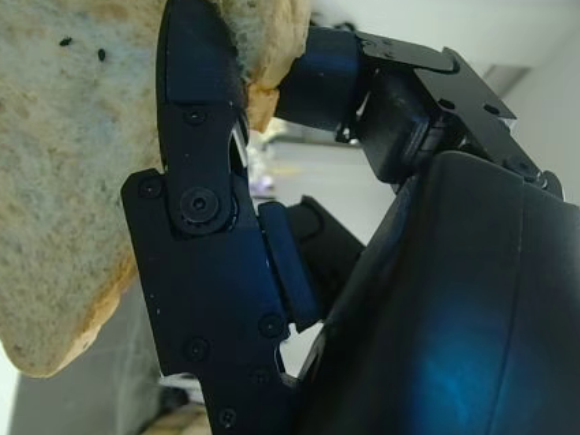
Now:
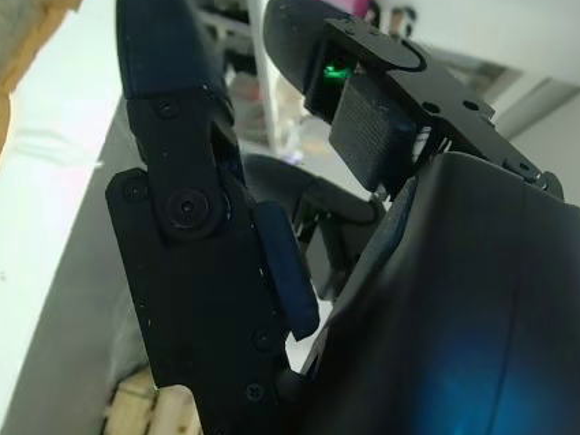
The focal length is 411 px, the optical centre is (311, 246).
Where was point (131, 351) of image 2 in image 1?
[137, 407]
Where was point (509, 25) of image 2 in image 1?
[444, 23]
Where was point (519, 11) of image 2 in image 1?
[451, 9]
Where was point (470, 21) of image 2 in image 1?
[407, 26]
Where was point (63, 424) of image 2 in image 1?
out of view
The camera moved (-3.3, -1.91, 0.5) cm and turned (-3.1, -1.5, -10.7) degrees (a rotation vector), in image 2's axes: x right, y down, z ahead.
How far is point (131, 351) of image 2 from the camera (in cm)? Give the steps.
In image 1: (137, 407)
Lens distortion: small
With the camera's turn undone = (137, 407) rotated by (3.1, 1.5, 10.7) degrees = (128, 348)
Disparity in x = 128 - 131 = -3 px, too small to triangulate
Estimated depth: about 287.7 cm
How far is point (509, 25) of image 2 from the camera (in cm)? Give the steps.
In image 1: (444, 23)
Lens distortion: small
With the camera's turn undone = (444, 23) rotated by (3.1, 1.5, 10.7) degrees = (503, 22)
Disparity in x = 503 - 509 = -6 px, too small to triangulate
Estimated depth: about 235.7 cm
